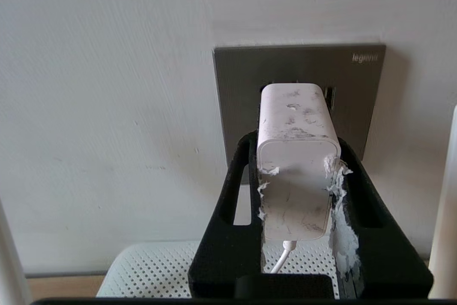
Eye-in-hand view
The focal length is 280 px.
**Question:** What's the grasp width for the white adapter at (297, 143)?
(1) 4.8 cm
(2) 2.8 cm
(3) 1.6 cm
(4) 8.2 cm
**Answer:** 2

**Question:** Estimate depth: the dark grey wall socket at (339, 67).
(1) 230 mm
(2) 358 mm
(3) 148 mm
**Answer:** 3

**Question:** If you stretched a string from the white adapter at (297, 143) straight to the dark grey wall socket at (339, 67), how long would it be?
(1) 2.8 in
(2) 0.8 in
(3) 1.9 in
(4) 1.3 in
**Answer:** 1

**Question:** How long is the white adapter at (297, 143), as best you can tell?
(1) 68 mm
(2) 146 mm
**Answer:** 1

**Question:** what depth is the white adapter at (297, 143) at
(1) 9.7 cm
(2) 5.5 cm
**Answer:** 1

